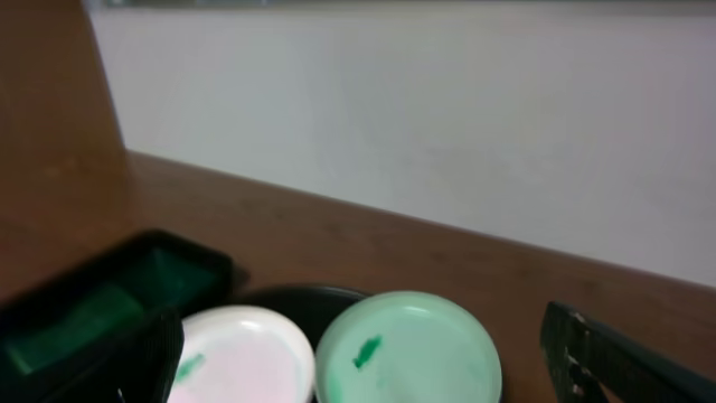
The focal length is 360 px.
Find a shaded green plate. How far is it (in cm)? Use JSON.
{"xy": [408, 353], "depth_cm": 40.1}
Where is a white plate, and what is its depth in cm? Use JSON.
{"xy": [247, 364], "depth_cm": 39.6}
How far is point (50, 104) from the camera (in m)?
0.850
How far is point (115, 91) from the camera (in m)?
0.937
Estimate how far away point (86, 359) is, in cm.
6.4
